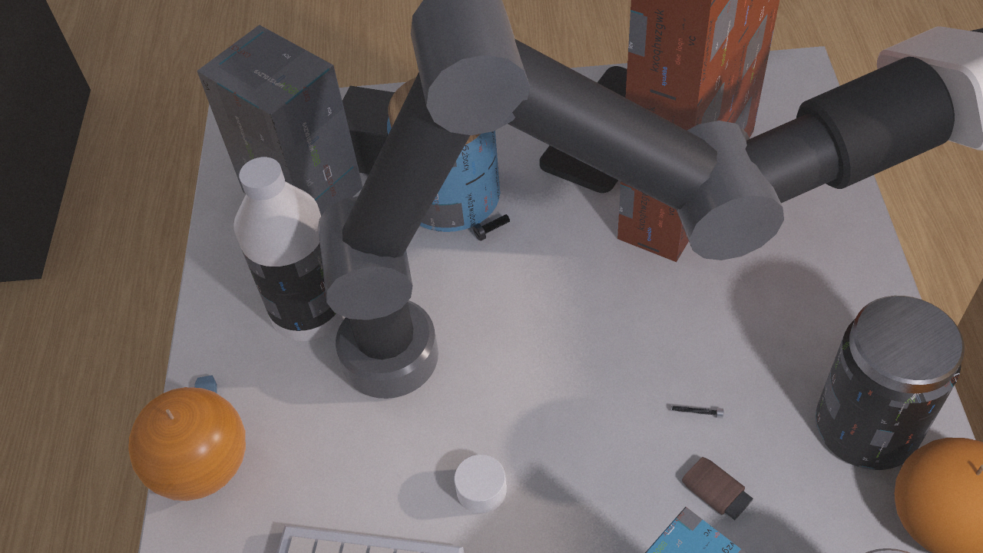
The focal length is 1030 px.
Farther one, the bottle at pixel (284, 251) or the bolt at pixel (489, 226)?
the bolt
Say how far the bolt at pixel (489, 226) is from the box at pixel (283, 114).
20.2 centimetres
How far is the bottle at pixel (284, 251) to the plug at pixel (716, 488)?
35.7 centimetres
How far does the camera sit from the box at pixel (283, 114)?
80.7 centimetres
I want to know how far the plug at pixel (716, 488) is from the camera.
73.4 centimetres
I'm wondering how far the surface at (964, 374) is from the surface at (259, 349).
106.0 centimetres
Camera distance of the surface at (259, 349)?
84.3 centimetres
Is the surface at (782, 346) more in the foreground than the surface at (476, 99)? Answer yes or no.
no
